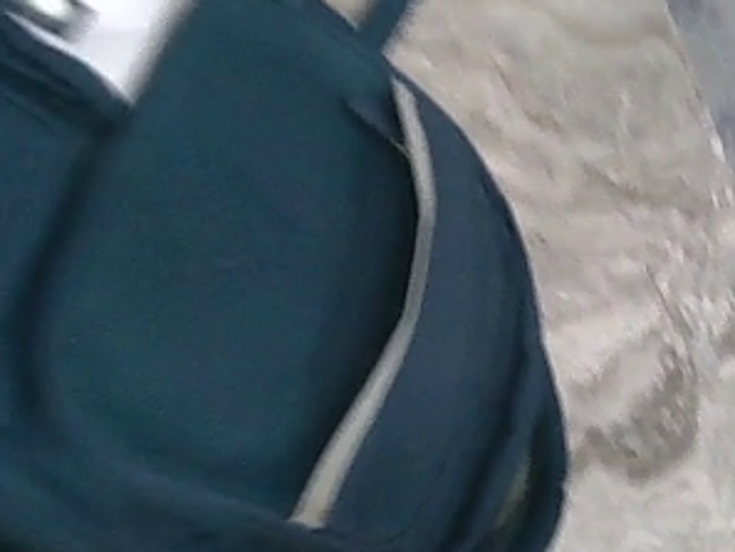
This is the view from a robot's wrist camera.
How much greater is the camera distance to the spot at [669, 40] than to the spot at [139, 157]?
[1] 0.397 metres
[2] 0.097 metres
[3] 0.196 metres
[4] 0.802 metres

1

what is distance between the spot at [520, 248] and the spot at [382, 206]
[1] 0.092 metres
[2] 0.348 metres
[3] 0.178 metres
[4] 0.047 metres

1

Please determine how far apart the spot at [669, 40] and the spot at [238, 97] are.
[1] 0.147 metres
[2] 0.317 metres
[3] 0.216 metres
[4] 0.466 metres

4

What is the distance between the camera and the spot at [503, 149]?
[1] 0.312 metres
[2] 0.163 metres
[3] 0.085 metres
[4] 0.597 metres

4

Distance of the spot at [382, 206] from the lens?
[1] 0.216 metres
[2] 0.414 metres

2

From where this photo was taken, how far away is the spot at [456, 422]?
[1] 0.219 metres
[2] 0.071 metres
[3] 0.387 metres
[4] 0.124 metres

3

